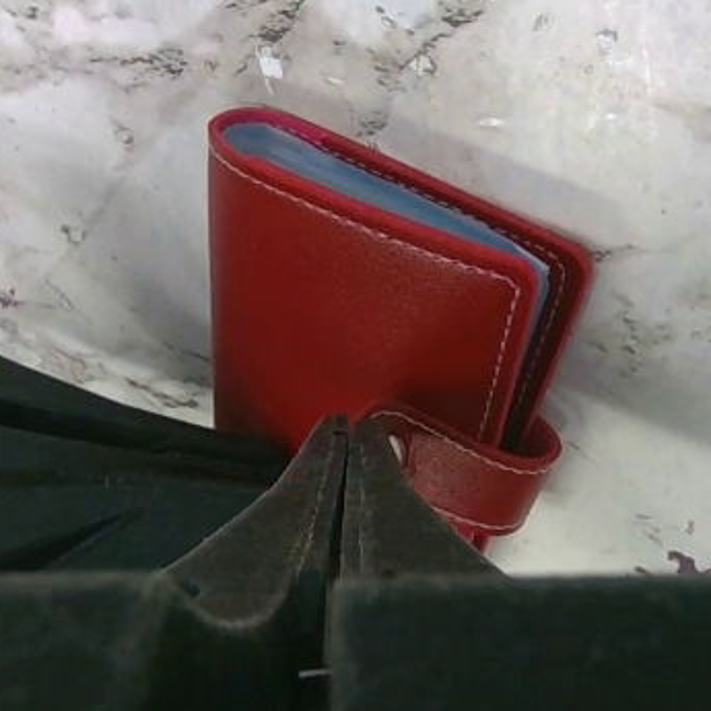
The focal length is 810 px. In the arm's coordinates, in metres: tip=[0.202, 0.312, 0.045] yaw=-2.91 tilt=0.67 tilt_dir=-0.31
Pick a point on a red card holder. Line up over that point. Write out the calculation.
Red card holder: at (355, 310)
Spot straight below the gripper: (393, 403)
Error right in the image ≈ -0.008 m
Error up in the image ≈ 0.019 m
Image right, in the arm's axes = (cos(yaw), sin(yaw)) = (cos(-2.91), sin(-2.91)) = (-0.973, -0.230)
Image up, in the arm's axes = (-sin(yaw), cos(yaw)) = (0.230, -0.973)
Move = error right × image right + error up × image up = -0.008 × (-0.973, -0.230) + 0.019 × (0.230, -0.973) = (0.012, -0.017) m
Target = tip + move = (0.202, 0.312) + (0.012, -0.017) = (0.214, 0.295) m
Length of the move = √(0.012² + (-0.017)²) = 0.021 m
Lined up before moving (within 0.02 m)? 0.021 ≥ 0.02, so no
